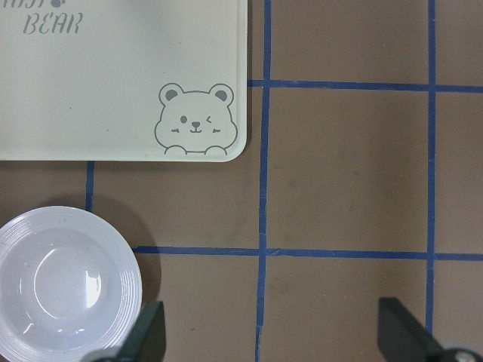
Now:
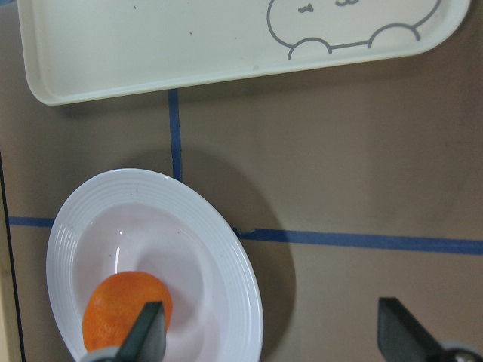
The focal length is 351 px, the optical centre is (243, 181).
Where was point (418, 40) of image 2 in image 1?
[226, 155]
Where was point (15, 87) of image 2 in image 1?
out of view
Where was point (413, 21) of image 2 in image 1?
[224, 146]
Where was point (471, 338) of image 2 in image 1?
[246, 297]
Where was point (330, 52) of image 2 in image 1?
[186, 154]
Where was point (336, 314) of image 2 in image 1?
[183, 292]
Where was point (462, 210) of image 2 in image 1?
[242, 234]
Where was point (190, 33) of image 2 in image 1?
[107, 130]
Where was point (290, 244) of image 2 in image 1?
[160, 254]
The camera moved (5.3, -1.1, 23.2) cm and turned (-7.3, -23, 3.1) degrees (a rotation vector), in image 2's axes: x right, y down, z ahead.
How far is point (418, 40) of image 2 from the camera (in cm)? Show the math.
Match in image 1: (226, 155)
Lens distortion: small
With the camera's turn undone = (226, 155) rotated by (7.3, 23, -3.1) degrees = (371, 103)
Parallax in y = 103 - 40 = 63 px
Pixels from centre = 103 - 181 = -78 px
Depth = (focal length * move down - pixels from centre * move ahead) / parallax = (351 * (-1.1) - (-78) * 23.2) / 63 = (-386.1 - (-1809.6)) / 63 = 1423.5 / 63 = 22.6 cm
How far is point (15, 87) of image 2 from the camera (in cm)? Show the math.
Match in image 1: out of view, so can't triangulate
Depth ≈ 37.9 cm
